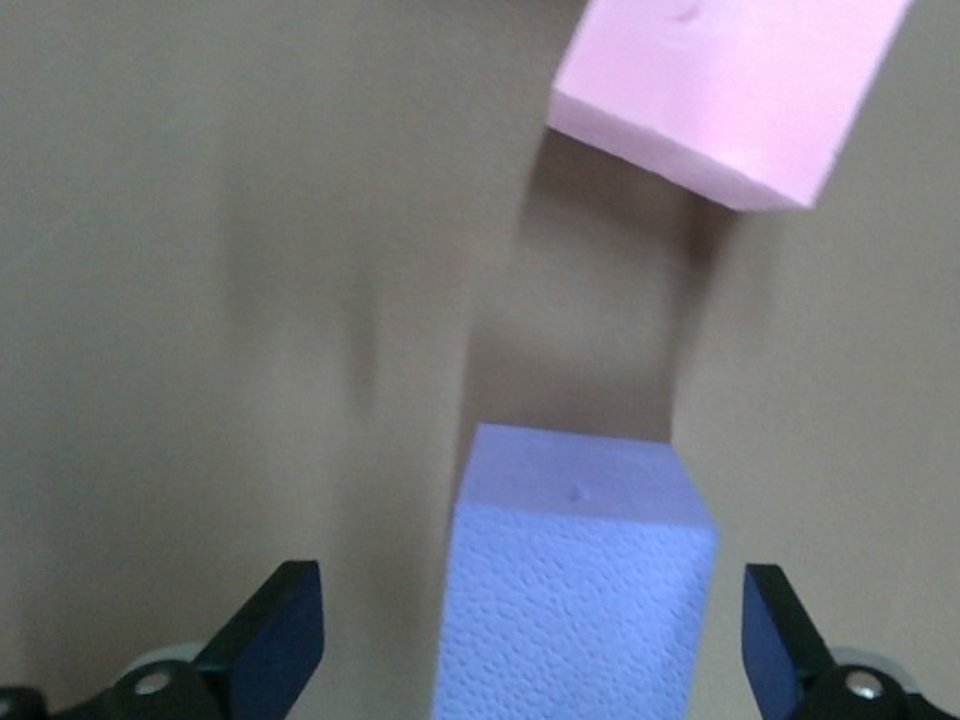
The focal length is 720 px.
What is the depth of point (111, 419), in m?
0.211
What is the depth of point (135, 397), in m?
0.211
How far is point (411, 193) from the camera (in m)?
0.205
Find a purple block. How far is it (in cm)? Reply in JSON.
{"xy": [574, 613], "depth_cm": 16.6}
